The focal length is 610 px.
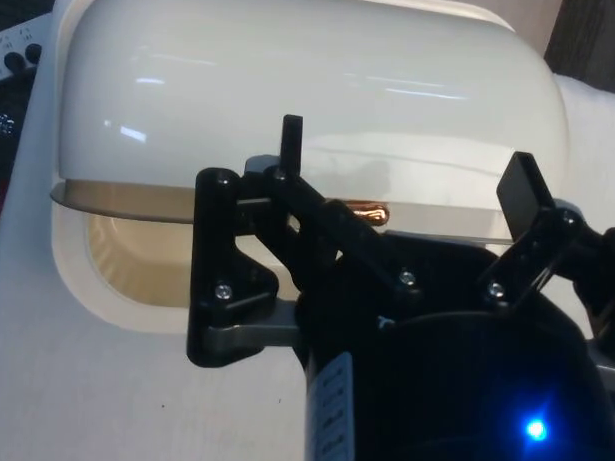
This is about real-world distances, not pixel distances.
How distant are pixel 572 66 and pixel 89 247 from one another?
138.5cm

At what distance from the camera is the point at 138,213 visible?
1.022 feet

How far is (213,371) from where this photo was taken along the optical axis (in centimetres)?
61.6

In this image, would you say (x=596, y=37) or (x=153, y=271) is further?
(x=596, y=37)

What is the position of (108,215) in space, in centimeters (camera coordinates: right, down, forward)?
(-10.1, -0.8, 31.2)

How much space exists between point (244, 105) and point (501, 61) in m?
0.16

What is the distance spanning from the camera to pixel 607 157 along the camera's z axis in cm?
65.3

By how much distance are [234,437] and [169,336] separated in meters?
0.13

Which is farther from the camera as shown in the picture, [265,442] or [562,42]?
[562,42]

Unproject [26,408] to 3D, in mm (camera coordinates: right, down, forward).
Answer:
(-271, 172, 592)

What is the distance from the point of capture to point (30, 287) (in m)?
0.58

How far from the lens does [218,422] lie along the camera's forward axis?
2.050ft

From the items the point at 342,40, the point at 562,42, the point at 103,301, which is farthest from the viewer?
the point at 562,42

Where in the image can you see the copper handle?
[370,213]

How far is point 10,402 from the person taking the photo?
58.9 centimetres

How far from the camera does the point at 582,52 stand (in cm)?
148.7

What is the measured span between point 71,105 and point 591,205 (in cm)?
54.7

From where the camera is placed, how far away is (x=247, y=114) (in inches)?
12.49
